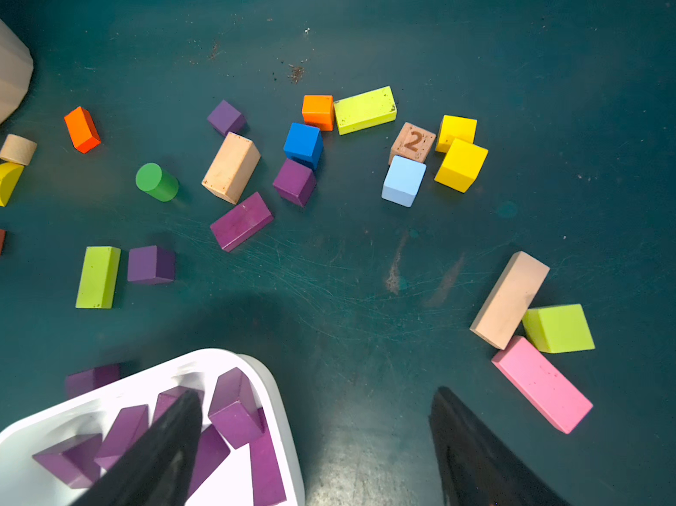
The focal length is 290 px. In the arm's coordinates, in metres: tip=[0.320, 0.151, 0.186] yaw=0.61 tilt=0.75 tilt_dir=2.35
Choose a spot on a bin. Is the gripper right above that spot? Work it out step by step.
Bin: at (11, 470)
Spot straight below the gripper: (339, 364)
Error right in the image ≈ -0.266 m
Error up in the image ≈ -0.078 m
Image right, in the arm's axes = (cos(yaw), sin(yaw)) = (cos(0.61), sin(0.61)) = (0.820, 0.573)
Image up, in the arm's axes = (-sin(yaw), cos(yaw)) = (-0.573, 0.820)
Move = error right × image right + error up × image up = -0.266 × (0.820, 0.573) + (-0.078) × (-0.573, 0.820) = (-0.173, -0.216) m
Target = tip + move = (0.320, 0.151) + (-0.173, -0.216) = (0.147, -0.065) m
Length of the move = √((-0.173)² + (-0.216)²) = 0.277 m
Lined up (within 0.02 m)? 0.277 ≥ 0.02, so no
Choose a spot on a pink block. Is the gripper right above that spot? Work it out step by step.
Pink block: at (543, 385)
Spot straight below the gripper: (339, 364)
Error right in the image ≈ 0.155 m
Error up in the image ≈ -0.010 m
Image right, in the arm's axes = (cos(yaw), sin(yaw)) = (cos(0.61), sin(0.61)) = (0.820, 0.573)
Image up, in the arm's axes = (-sin(yaw), cos(yaw)) = (-0.573, 0.820)
Move = error right × image right + error up × image up = 0.155 × (0.820, 0.573) + (-0.010) × (-0.573, 0.820) = (0.133, 0.081) m
Target = tip + move = (0.320, 0.151) + (0.133, 0.081) = (0.453, 0.232) m
Length of the move = √(0.133² + 0.081²) = 0.156 m
Lined up (within 0.02 m)? 0.156 ≥ 0.02, so no
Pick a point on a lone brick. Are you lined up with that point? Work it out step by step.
Lone brick: at (94, 378)
Spot straight below the gripper: (339, 364)
Error right in the image ≈ -0.222 m
Error up in the image ≈ -0.014 m
Image right, in the arm's axes = (cos(yaw), sin(yaw)) = (cos(0.61), sin(0.61)) = (0.820, 0.573)
Image up, in the arm's axes = (-sin(yaw), cos(yaw)) = (-0.573, 0.820)
Move = error right × image right + error up × image up = -0.222 × (0.820, 0.573) + (-0.014) × (-0.573, 0.820) = (-0.174, -0.139) m
Target = tip + move = (0.320, 0.151) + (-0.174, -0.139) = (0.146, 0.012) m
Length of the move = √((-0.174)² + (-0.139)²) = 0.223 m
Lined up (within 0.02 m)? 0.223 ≥ 0.02, so no
